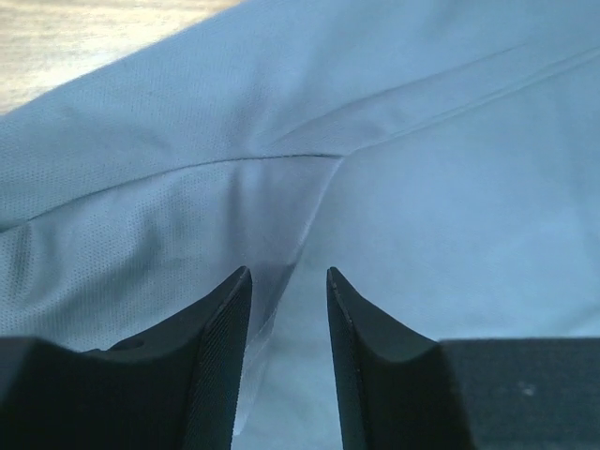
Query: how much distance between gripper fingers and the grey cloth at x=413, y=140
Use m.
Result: 0.098 m
